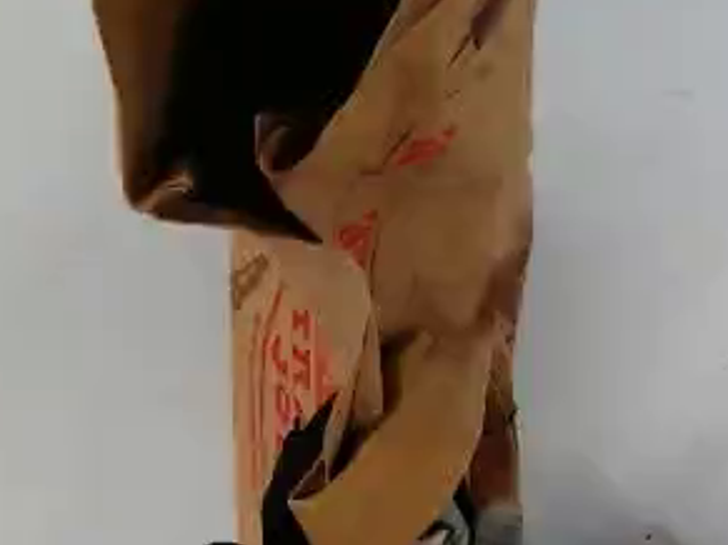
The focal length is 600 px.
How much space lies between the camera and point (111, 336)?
50.6cm

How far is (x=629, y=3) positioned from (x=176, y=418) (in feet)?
1.65

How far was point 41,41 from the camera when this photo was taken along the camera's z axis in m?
0.47

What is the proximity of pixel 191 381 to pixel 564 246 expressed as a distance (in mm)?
338

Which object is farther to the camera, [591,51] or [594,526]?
[594,526]

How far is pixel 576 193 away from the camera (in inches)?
19.57

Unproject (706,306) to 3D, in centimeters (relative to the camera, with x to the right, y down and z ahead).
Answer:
(29.5, 2.9, 51.4)

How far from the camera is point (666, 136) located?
1.613 feet

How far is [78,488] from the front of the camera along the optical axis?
0.53 meters

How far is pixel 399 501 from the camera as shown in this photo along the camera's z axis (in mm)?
138

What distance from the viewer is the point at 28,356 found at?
50.6 cm

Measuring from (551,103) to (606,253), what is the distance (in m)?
0.13

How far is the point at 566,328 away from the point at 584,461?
128 millimetres

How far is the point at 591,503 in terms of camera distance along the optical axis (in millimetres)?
540

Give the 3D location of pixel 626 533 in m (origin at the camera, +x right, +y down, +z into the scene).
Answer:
(0.247, 0.246, 0.545)

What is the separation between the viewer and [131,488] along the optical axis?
527 millimetres

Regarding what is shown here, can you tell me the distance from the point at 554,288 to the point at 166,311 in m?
0.33

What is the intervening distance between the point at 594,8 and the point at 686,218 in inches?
7.29

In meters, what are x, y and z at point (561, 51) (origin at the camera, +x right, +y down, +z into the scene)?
(0.154, -0.172, 0.480)
